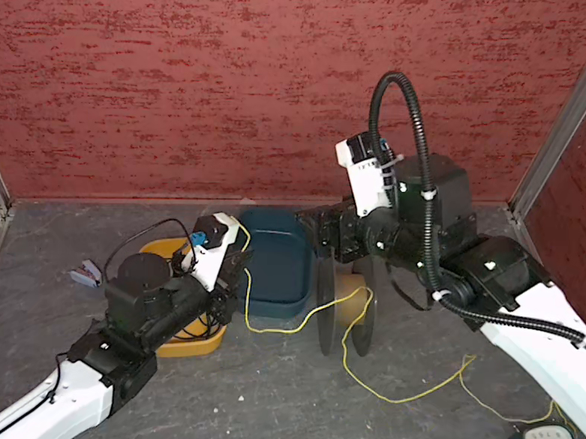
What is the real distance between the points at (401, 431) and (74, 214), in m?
0.807
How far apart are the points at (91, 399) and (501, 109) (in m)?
0.955
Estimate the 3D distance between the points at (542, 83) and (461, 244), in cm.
68.6
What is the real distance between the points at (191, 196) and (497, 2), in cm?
71.6
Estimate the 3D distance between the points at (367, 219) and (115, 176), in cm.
75.2
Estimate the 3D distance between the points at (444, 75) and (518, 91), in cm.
15.8
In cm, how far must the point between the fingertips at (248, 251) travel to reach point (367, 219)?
19.1
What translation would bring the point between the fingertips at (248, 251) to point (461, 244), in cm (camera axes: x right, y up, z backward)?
20.6, 0.5, 21.8
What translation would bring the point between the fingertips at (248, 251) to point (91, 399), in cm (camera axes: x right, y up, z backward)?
-16.3, -15.1, 20.7
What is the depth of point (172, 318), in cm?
65.3
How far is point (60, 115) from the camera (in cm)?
109.2
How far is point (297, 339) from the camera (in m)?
1.006
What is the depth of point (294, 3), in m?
0.902
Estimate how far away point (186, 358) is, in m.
0.986
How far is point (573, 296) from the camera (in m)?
1.096
